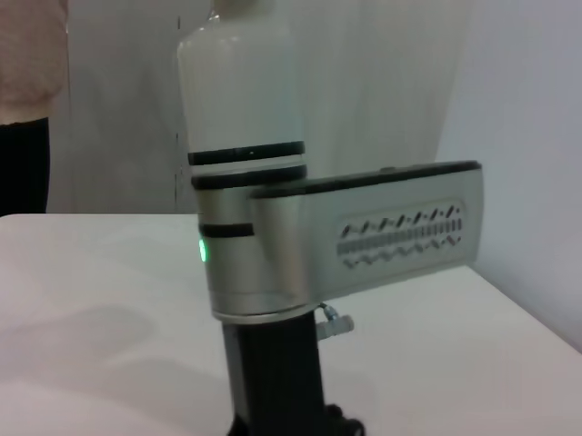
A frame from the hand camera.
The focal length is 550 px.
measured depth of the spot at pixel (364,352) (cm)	51.8
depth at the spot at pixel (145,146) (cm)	176.1
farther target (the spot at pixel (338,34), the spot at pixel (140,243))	spot at pixel (338,34)
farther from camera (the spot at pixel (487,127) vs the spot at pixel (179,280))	spot at pixel (487,127)
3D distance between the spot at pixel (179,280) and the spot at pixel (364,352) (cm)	21.8
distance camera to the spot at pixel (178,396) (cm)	43.5
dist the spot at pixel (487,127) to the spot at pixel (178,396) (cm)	55.2
